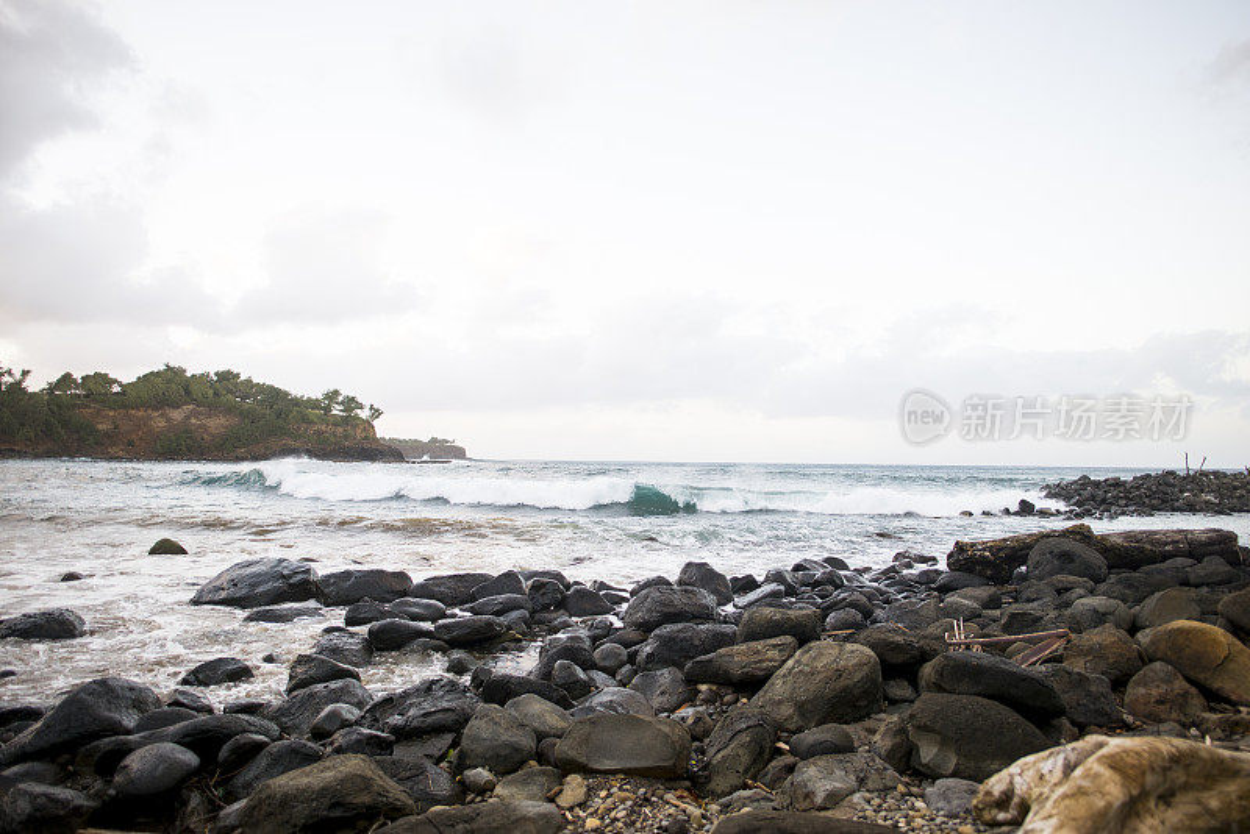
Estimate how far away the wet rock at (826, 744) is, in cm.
306.8
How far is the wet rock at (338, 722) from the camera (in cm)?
367.4
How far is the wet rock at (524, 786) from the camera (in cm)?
290.4
